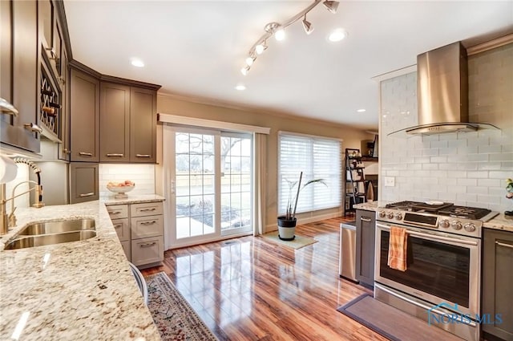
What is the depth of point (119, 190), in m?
3.21
